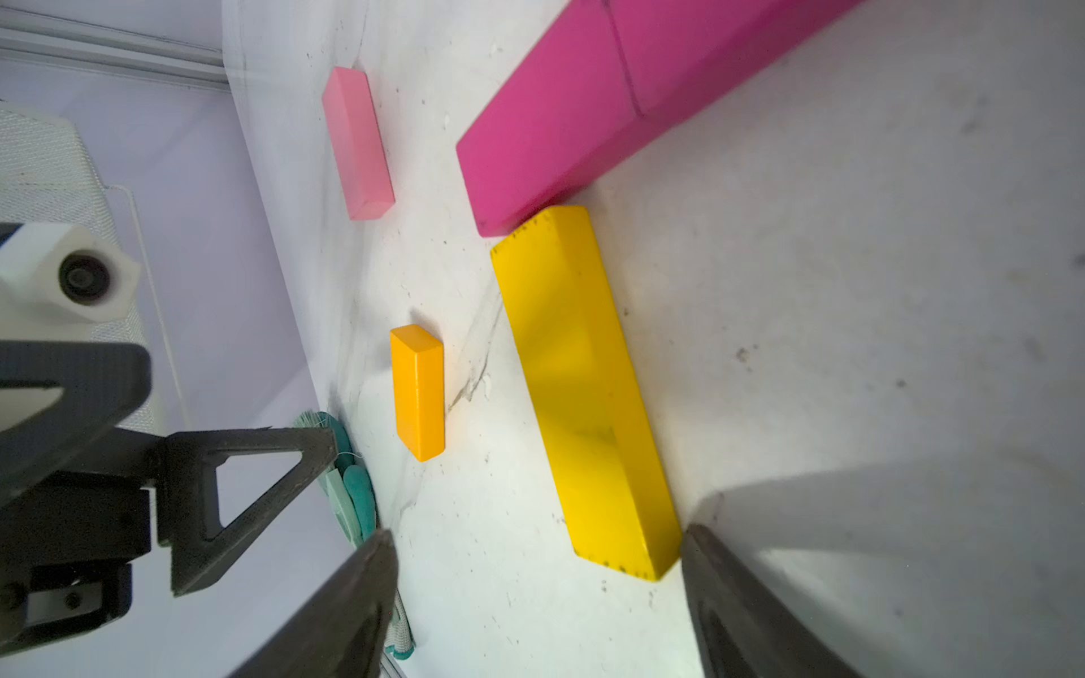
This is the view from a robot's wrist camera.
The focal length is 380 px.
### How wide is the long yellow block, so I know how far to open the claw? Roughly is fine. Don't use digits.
Three centimetres.

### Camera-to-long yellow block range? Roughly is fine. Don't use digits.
Ten centimetres.

